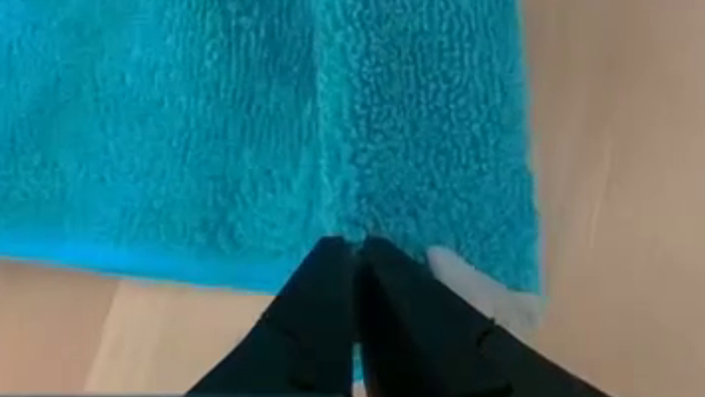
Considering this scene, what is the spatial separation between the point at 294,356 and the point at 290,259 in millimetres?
77

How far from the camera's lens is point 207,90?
0.482 feet

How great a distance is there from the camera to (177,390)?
0.474ft

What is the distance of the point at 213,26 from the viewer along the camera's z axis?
0.148m

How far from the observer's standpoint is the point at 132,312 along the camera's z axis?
14.6 cm

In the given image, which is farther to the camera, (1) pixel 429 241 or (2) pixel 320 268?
(1) pixel 429 241

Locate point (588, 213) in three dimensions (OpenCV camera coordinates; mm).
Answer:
(50, 3, 144)

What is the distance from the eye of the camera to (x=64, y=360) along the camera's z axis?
14.6 centimetres

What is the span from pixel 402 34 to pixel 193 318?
7.9 cm

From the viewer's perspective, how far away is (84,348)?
146 millimetres

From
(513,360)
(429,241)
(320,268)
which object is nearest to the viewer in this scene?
(513,360)

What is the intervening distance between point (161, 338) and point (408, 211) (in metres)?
0.063

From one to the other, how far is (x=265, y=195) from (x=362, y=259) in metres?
0.055

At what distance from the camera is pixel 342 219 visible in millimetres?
134

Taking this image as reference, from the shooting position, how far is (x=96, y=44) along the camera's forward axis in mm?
150

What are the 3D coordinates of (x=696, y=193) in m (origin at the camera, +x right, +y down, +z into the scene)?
(0.073, -0.001, 0.144)

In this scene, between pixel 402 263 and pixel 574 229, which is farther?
pixel 574 229

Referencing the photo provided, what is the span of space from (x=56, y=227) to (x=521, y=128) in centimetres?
10.7

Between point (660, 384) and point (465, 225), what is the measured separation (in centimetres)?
5.2

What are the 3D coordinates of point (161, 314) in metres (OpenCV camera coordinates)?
(-0.044, 0.027, 0.146)

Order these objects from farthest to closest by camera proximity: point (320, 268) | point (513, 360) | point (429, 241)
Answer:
1. point (429, 241)
2. point (320, 268)
3. point (513, 360)

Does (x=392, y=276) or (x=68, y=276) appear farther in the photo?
(x=68, y=276)

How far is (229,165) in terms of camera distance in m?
0.144
